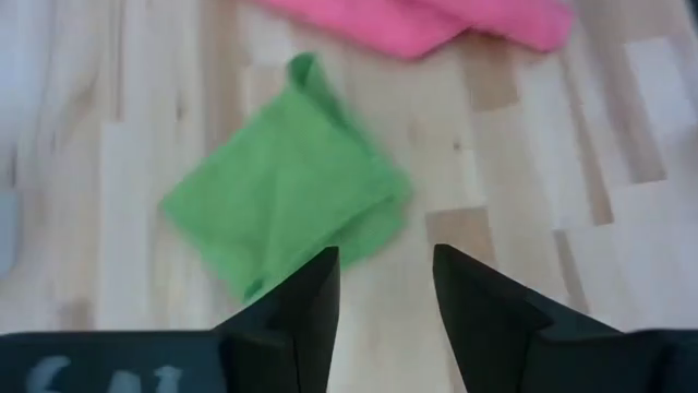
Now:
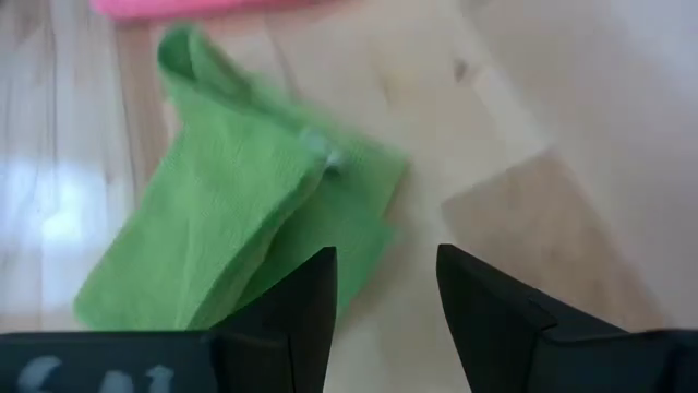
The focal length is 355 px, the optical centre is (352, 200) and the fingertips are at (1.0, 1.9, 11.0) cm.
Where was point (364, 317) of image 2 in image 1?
[367, 264]
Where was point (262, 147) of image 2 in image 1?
[345, 155]
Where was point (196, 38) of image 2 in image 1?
[318, 60]
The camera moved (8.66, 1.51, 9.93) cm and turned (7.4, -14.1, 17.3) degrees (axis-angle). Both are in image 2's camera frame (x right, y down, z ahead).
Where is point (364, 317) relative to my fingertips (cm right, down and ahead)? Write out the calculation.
Same point in image 1: (367, 264)
Lens distortion: small
With the camera's turn undone = (367, 264) rotated by (-7.4, 14.1, -17.3) degrees = (486, 295)
Disparity in x = 486 - 364 = 122 px
Pixels from centre = 486 - 352 = 134 px
Depth = (focal length * move right - pixels from centre * move ahead) / disparity = (355 * 8.66 - 134 * 9.93) / 122 = (3074.3 - 1330.62) / 122 = 1743.68 / 122 = 14.3 cm
Right of the camera = (x - centre x) * depth / focal length = (364 - 352) * 14.3 / 355 = 0.5 cm
Down from the camera = (y - centre y) * depth / focal length = (317 - 200) * 14.3 / 355 = 4.7 cm
From the fingertips = (right, down, depth) - fingertips = (0.5, 4.7, 14.3) - (1.0, 1.9, 11.0) = (-0.5, 2.8, 3.3) cm
Between the fingers? no
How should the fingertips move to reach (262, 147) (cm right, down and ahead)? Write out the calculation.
Same point in image 1: (345, 155)
Lens distortion: small
With the camera's turn undone = (345, 155) rotated by (-7.4, 14.1, -17.3) degrees = (426, 191)
Disparity in x = 426 - 262 = 164 px
Pixels from centre = 426 - 352 = 74 px
Depth = (focal length * move right - pixels from centre * move ahead) / disparity = (355 * 8.66 - 74 * 9.93) / 164 = (3074.3 - 734.82) / 164 = 2339.48 / 164 = 14.3 cm
Right of the camera = (x - centre x) * depth / focal length = (262 - 352) * 14.3 / 355 = -3.6 cm
Down from the camera = (y - centre y) * depth / focal length = (147 - 200) * 14.3 / 355 = -2.1 cm
From the fingertips = (right, down, depth) - fingertips = (-3.6, -2.1, 14.3) - (1.0, 1.9, 11.0) = (-4.6, -4.0, 3.3) cm
Between the fingers? no
